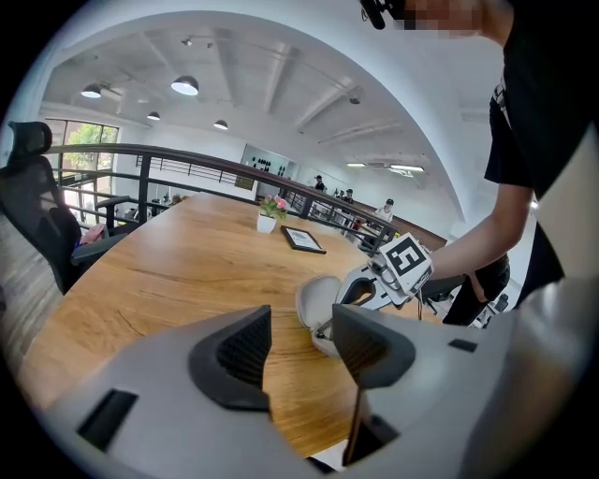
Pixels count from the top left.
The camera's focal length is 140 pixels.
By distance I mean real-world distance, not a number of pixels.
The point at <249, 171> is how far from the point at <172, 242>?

I get 735 mm.

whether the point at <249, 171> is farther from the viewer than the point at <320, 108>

No.

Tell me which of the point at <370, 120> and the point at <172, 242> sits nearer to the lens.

The point at <172, 242>, I think.

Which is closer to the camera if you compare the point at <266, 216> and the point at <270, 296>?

The point at <270, 296> sits closer.

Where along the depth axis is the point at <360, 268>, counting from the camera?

The point at <360, 268> sits about 272 mm away.

